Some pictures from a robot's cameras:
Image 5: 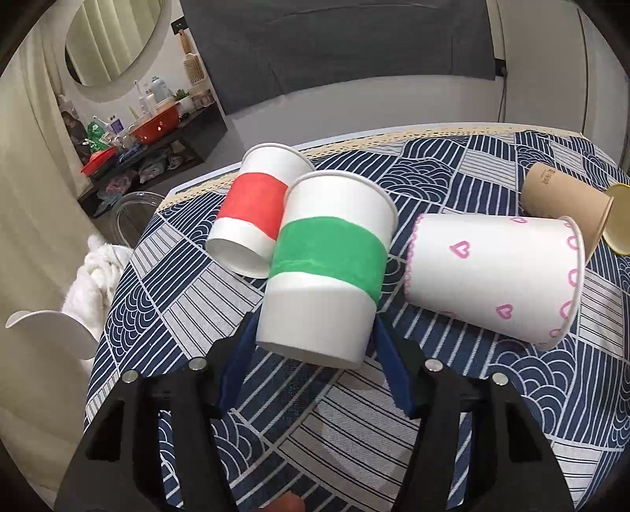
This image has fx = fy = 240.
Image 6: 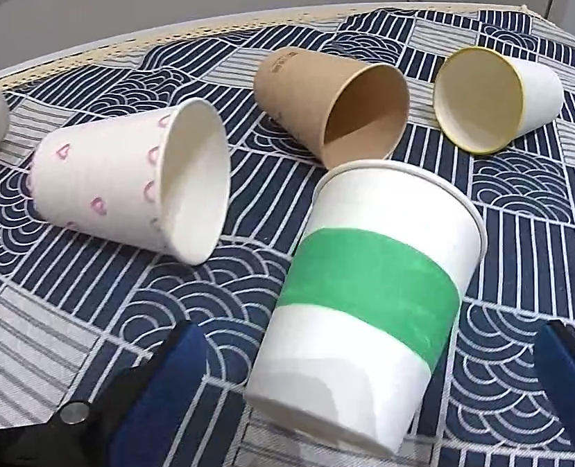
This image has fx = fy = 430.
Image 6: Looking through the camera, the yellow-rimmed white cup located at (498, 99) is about 24.1 centimetres away.
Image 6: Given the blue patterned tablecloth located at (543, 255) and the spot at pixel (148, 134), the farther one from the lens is the blue patterned tablecloth located at (543, 255).
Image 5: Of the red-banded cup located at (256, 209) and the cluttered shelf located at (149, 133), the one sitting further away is the cluttered shelf.
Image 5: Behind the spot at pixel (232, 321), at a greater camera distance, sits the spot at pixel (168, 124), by 35.5 centimetres.
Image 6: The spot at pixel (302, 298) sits 13.2 centimetres from the camera.
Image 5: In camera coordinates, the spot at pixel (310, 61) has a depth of 63.6 centimetres.
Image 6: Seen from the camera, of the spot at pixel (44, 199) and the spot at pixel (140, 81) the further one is the spot at pixel (140, 81).
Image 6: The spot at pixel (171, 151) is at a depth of 19.1 centimetres.
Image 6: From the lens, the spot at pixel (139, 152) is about 16.1 centimetres away.
